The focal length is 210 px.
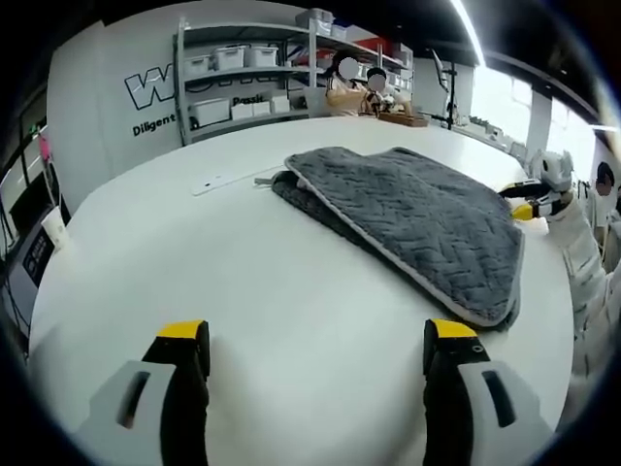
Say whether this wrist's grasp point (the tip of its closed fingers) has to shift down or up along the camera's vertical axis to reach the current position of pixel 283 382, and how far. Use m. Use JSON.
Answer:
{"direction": "down", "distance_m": 0.038}

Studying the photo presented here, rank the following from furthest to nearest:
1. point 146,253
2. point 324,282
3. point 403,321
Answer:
point 146,253
point 324,282
point 403,321

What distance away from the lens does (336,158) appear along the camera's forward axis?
0.928 ft

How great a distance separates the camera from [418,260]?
150 mm

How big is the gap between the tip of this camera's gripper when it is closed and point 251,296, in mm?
52

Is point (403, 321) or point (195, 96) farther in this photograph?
point (195, 96)

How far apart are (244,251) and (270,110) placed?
2555mm

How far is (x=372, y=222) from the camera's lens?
0.185 meters

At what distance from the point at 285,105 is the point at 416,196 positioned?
2.600 metres

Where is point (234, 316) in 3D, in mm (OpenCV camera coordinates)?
(-59, 61, 134)

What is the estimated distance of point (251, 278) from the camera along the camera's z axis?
164 millimetres

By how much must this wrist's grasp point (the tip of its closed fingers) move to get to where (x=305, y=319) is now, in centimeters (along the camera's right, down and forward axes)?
(-0.4, 1.0, 1.0)

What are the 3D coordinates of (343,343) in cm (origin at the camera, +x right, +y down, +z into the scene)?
(1.9, 7.2, 11.9)

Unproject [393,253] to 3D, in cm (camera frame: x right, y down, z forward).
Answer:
(6.5, 1.7, 16.0)

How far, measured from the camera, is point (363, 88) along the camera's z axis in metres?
1.409

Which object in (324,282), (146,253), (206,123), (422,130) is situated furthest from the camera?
(206,123)

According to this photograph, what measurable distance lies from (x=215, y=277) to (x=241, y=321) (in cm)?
5.3

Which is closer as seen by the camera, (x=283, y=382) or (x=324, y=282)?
(x=283, y=382)

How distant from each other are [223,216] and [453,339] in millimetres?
259

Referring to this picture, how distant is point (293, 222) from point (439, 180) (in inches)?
11.38

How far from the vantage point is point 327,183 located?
0.759 ft

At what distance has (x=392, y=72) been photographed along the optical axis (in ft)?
11.404

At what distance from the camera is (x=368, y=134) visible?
2.213ft

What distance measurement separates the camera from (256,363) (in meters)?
0.107

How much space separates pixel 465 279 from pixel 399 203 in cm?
11.1

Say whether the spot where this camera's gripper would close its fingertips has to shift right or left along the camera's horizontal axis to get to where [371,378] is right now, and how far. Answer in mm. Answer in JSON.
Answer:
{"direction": "right", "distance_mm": 37}

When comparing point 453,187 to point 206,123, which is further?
point 206,123
